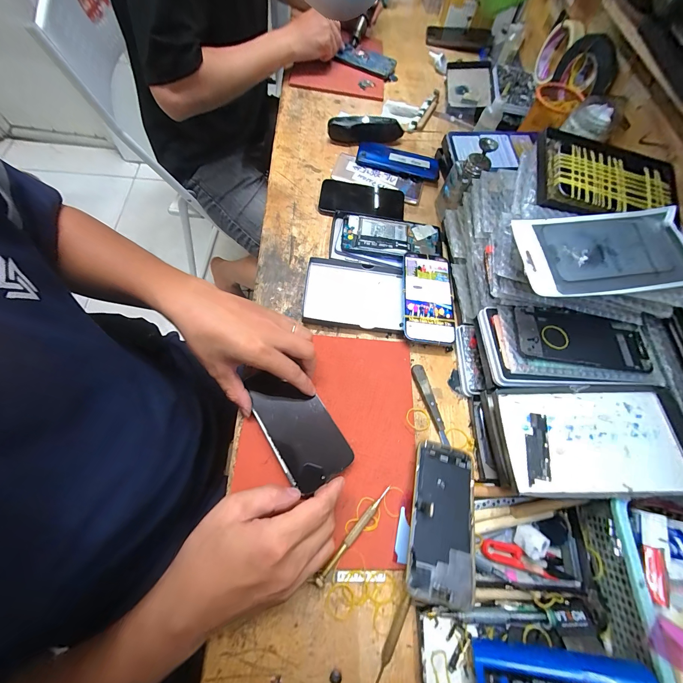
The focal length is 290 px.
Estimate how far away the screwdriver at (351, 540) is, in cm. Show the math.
Opposite edges: (388, 486), (315, 585)
Actual size across the view: about 12.7 cm
Apparent size = sqrt((388 - 315)^2 + (585 - 486)^2) = 123 px
Depth = focal length * actual size / apparent size = 290 * 12.7 / 123 = 29.9 cm
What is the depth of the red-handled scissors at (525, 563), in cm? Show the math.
Opposite edges: (479, 549), (570, 577)
Actual size across the view: about 10.0 cm
Apparent size = sqrt((570 - 479)^2 + (577 - 549)^2) = 95 px
Depth = focal length * actual size / apparent size = 290 * 10.0 / 95 = 30.5 cm
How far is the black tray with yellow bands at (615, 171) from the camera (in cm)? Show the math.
Opposite edges: (537, 165), (677, 199)
Actual size across the view: about 16.3 cm
Apparent size = sqrt((677 - 537)^2 + (199 - 165)^2) = 144 px
Depth = focal length * actual size / apparent size = 290 * 16.3 / 144 = 32.8 cm
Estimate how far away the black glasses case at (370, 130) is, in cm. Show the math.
Opposite edges: (327, 130), (403, 130)
Actual size across the view: about 14.5 cm
Apparent size = 403 - 327 = 76 px
Depth = focal length * actual size / apparent size = 290 * 14.5 / 76 = 55.3 cm
